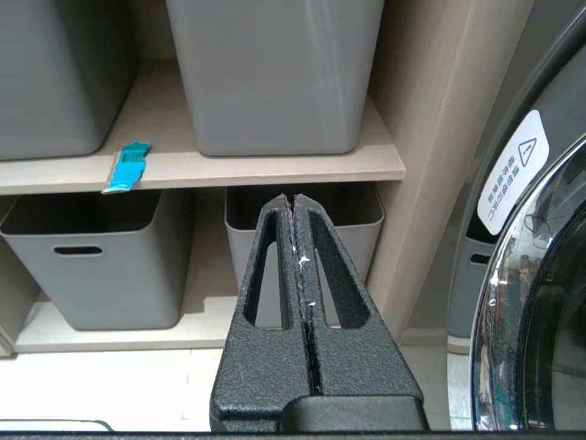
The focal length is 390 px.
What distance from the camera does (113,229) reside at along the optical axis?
86.0 centimetres

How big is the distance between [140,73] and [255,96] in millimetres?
410

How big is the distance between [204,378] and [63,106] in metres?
0.56

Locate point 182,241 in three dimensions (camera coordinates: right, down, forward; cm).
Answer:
(-24.4, 4.7, 85.3)

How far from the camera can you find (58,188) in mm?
523

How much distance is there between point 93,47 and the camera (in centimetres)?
54.2

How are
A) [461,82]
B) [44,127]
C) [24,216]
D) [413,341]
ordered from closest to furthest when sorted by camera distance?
[461,82] → [44,127] → [24,216] → [413,341]

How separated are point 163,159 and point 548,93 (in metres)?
0.46

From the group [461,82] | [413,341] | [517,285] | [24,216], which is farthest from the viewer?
[413,341]

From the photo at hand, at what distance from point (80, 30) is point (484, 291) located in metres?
0.56

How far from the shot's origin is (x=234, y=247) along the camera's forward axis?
0.65 metres

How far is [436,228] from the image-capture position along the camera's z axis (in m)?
0.55

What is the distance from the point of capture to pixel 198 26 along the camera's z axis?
0.43 metres

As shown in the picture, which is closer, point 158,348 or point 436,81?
point 436,81

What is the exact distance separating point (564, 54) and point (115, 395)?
0.84 meters

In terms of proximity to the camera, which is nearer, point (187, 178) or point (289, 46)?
point (289, 46)

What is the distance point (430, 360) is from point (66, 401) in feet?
2.27

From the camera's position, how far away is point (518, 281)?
0.33 metres

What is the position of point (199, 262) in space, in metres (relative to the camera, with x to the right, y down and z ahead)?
(-0.225, 0.101, 0.931)

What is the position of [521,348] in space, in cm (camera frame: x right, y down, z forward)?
(18.5, 10.4, 33.6)

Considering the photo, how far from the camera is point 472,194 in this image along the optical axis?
39.0 centimetres

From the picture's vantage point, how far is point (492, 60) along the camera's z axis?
39.7 centimetres

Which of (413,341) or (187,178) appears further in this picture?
(413,341)
